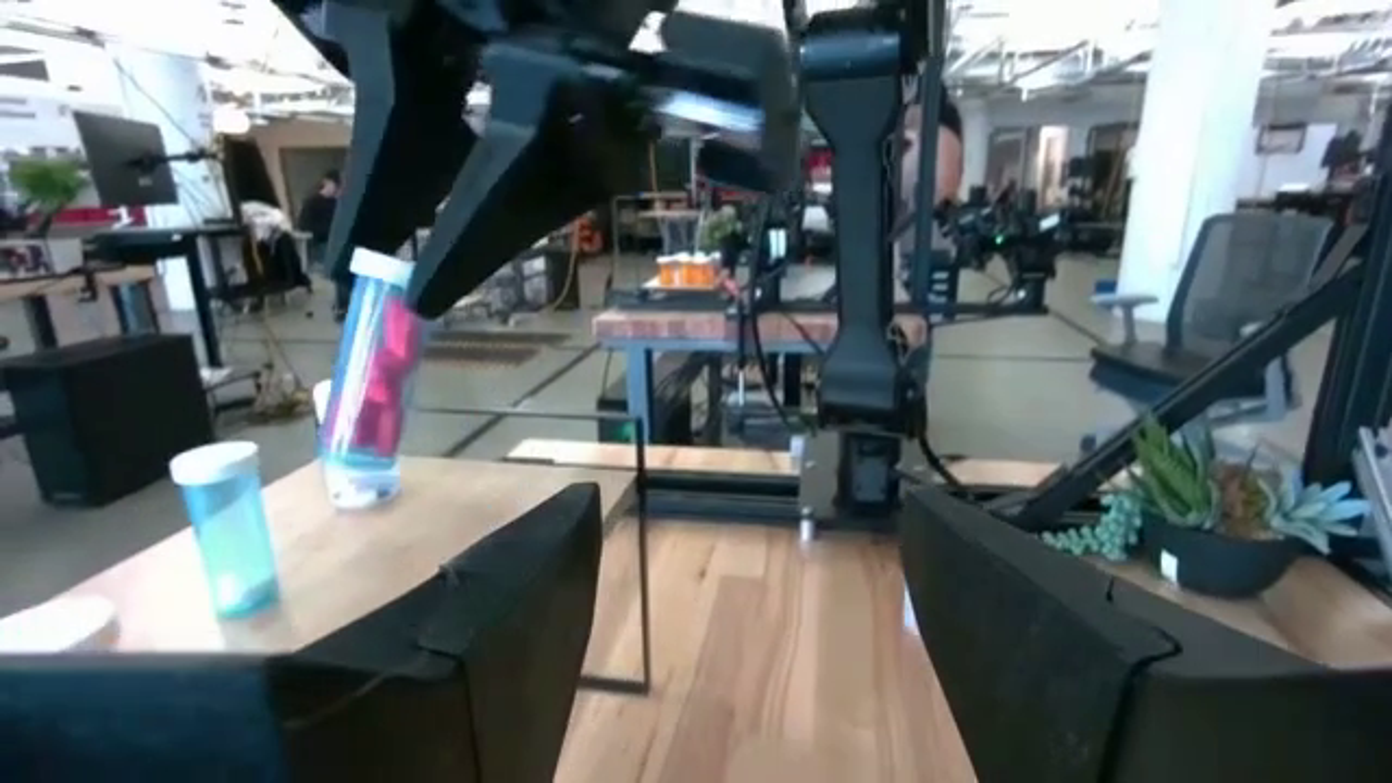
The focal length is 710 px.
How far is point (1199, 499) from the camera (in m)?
0.496
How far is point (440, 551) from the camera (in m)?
0.312
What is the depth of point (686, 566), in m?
0.583
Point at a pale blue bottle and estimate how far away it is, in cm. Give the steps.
Location: (225, 523)
Endpoints: (211, 445), (239, 617)
Span in pixels = √((239 − 211)² + (617 − 445)²) = 174 px
Real span ≈ 6.8 cm
Distance = focal length × real span / span in pixels = 710 × 6.8 / 174 = 27.7 cm
